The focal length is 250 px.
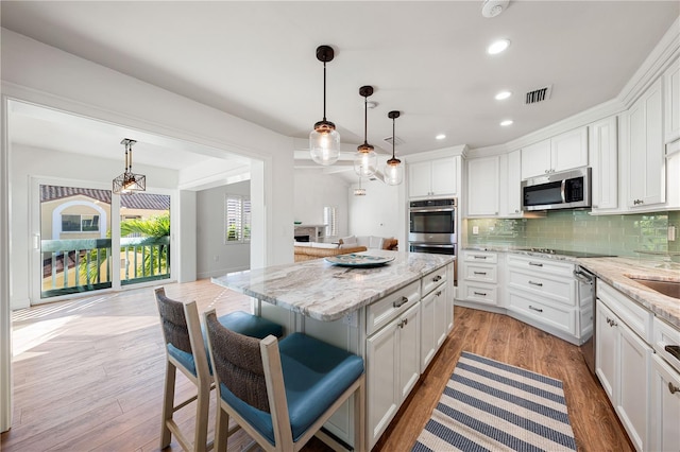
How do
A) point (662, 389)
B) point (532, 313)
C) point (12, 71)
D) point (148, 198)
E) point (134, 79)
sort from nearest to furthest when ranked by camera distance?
point (662, 389), point (12, 71), point (134, 79), point (532, 313), point (148, 198)

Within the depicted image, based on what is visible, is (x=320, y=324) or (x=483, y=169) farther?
(x=483, y=169)

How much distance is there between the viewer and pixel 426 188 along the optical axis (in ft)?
13.1

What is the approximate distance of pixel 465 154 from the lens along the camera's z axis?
3.80 m

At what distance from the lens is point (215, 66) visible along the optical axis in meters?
1.85

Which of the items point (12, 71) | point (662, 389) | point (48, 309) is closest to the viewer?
point (662, 389)

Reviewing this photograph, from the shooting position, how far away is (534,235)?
3.56m

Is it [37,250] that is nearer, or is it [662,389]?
[662,389]

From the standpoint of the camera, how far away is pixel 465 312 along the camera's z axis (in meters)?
3.56

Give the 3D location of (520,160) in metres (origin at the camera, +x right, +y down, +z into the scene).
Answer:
(2.41, -0.88, 3.41)

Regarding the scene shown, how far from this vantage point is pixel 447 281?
2.46m

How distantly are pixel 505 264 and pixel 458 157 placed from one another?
161 cm

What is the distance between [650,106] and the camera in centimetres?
188

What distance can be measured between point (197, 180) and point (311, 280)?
14.0 ft

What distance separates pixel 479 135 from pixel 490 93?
1.12 metres

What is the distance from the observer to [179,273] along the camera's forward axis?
211 inches

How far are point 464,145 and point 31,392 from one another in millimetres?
4990

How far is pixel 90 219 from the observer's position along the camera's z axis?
445cm

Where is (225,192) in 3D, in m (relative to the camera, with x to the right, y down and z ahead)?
(-2.80, -0.82, 6.23)

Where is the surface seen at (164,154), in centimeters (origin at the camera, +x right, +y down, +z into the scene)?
(-288, -117, 416)

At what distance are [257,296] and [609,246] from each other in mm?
3623

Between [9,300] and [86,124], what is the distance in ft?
4.09
